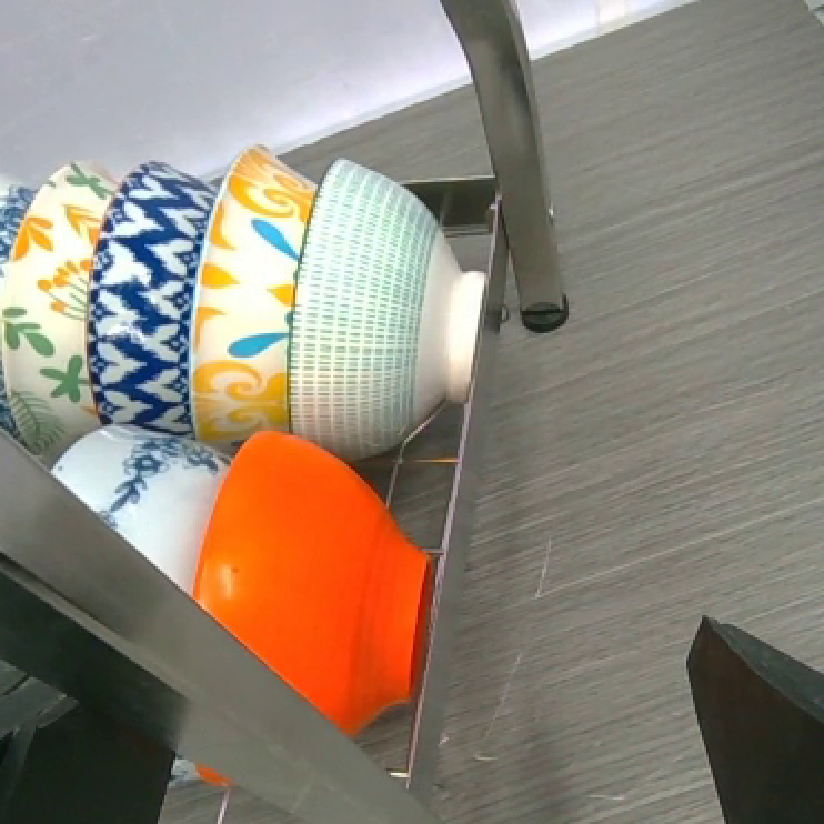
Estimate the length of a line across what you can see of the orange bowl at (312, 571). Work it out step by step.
Actual span ≈ 8.0 cm
Opposite edges: (220, 486), (418, 665)
Apparent span = √((418 - 220)² + (665 - 486)²) = 267 px
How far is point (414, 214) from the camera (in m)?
0.298
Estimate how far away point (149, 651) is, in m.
0.090
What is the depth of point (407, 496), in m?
0.390
